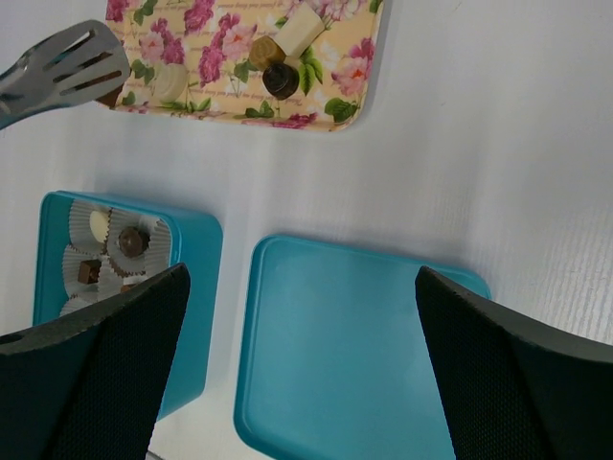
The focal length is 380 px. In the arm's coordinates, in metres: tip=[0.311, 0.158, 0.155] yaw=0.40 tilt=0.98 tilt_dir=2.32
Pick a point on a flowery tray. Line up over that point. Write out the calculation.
Flowery tray: pixel (207, 35)
Going straight down, the gripper lands at: (390, 258)
Offset right in the picture ≈ -0.165 m
Offset up in the picture ≈ 0.199 m
Picture right, in the arm's axes = (cos(yaw), sin(yaw)) = (cos(0.40), sin(0.40)) = (0.921, 0.389)
Picture up, in the arm's axes = (-sin(yaw), cos(yaw)) = (-0.389, 0.921)
Move = offset right × picture right + offset up × picture up = -0.165 × (0.921, 0.389) + 0.199 × (-0.389, 0.921) = (-0.229, 0.119) m
Goal = tip + move = (0.311, 0.158) + (-0.229, 0.119) = (0.082, 0.277) m
Distance to move = √((-0.229)² + 0.119²) = 0.258 m
Lined up before moving (within 0.02 m)? 0.258 ≥ 0.02, so no
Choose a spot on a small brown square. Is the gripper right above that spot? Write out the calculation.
Small brown square: pixel (90, 267)
Going straight down, the gripper lands at: (390, 258)
Offset right in the picture ≈ -0.316 m
Offset up in the picture ≈ -0.017 m
Picture right, in the arm's axes = (cos(yaw), sin(yaw)) = (cos(0.40), sin(0.40)) = (0.921, 0.389)
Picture up, in the arm's axes = (-sin(yaw), cos(yaw)) = (-0.389, 0.921)
Move = offset right × picture right + offset up × picture up = -0.316 × (0.921, 0.389) + (-0.017) × (-0.389, 0.921) = (-0.284, -0.139) m
Goal = tip + move = (0.311, 0.158) + (-0.284, -0.139) = (0.027, 0.019) m
Distance to move = √((-0.284)² + (-0.139)²) = 0.316 m
Lined up (within 0.02 m)? 0.316 ≥ 0.02, so no
